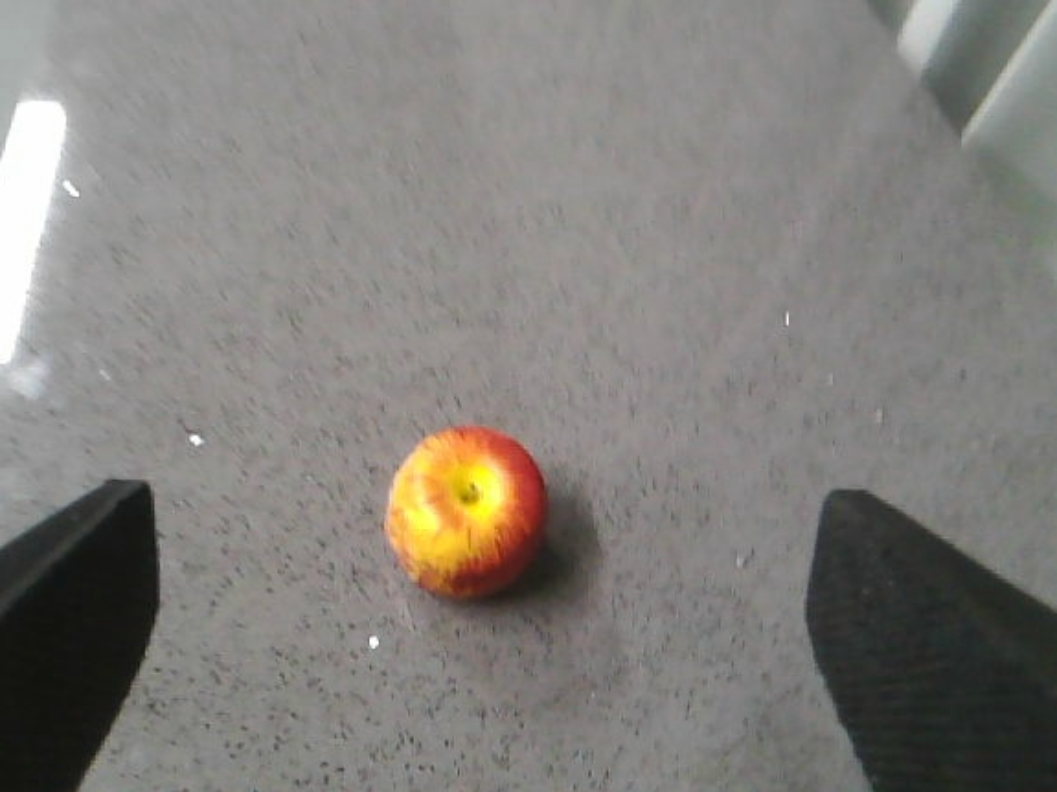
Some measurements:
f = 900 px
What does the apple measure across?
0.069 meters
